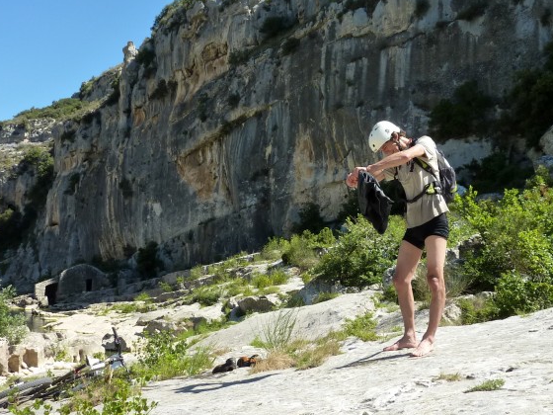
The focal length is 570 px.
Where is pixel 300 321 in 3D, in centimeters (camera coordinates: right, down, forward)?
(31, 147, 728)

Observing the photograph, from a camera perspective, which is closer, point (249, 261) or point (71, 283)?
point (249, 261)

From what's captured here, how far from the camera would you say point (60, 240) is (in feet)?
156

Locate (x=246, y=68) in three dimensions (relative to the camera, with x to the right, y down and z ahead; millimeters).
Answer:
(-1620, -7479, 30930)

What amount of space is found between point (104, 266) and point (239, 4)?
20.8 meters

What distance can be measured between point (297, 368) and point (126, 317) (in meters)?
15.8

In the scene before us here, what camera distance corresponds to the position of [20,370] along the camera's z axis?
1011 centimetres

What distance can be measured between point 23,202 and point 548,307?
212 feet

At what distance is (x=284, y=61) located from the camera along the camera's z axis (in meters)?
28.5

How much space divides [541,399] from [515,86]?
19.9m

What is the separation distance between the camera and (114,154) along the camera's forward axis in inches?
1647

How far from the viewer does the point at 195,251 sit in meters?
32.9

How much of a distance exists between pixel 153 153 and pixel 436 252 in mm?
34743

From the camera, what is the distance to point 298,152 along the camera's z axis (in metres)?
27.0

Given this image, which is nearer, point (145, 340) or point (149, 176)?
point (145, 340)

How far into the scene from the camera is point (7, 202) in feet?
212

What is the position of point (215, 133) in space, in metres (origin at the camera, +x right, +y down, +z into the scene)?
(-3.40, -4.11, 32.03)

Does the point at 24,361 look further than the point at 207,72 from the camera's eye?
No

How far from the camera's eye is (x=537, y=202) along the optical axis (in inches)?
288

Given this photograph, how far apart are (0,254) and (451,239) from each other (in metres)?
60.8

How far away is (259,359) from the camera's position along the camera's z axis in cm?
510

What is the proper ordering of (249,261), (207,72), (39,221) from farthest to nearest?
(39,221) > (207,72) > (249,261)

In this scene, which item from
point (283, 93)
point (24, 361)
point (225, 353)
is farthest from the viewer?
point (283, 93)
